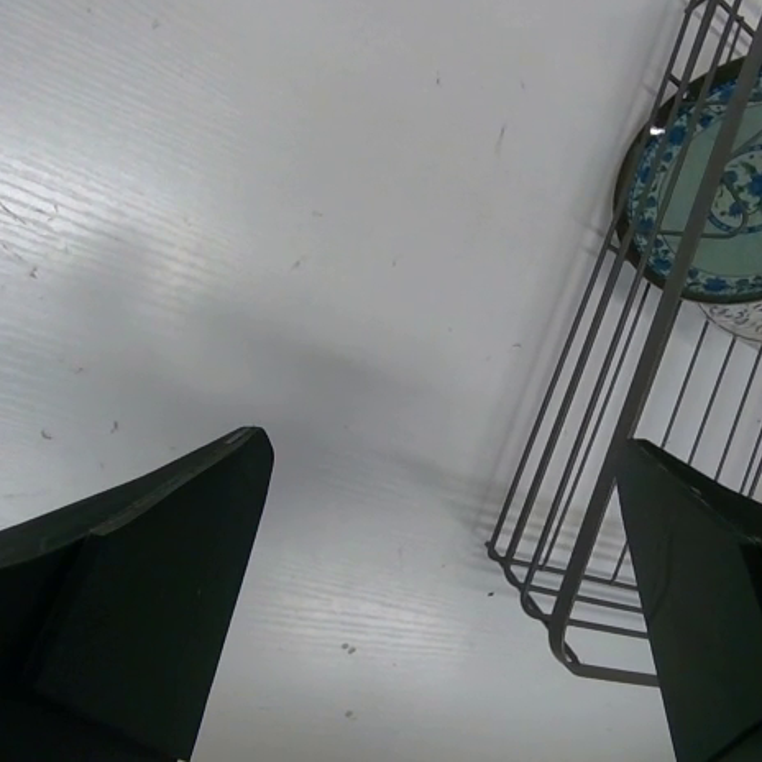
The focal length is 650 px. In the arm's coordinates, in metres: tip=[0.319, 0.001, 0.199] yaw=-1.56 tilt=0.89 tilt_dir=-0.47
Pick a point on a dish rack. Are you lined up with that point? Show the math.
Dish rack: pixel (738, 409)
Going straight down, the gripper lands at: (263, 365)
Error right in the image ≈ 0.344 m
Error up in the image ≈ -0.051 m
Image right, in the arm's axes = (cos(yaw), sin(yaw)) = (cos(-1.56), sin(-1.56)) = (0.011, -1.000)
Image up, in the arm's axes = (-sin(yaw), cos(yaw)) = (1.000, 0.011)
Move = error right · image right + error up · image up = 0.344 · (0.011, -1.000) + (-0.051) · (1.000, 0.011) = (-0.047, -0.345) m
New position = tip + move = (0.319, 0.001) + (-0.047, -0.345) = (0.272, -0.344) m
Length of the move = √((-0.047)² + (-0.345)²) = 0.348 m
Lined up (within 0.02 m)? 0.348 ≥ 0.02, so no
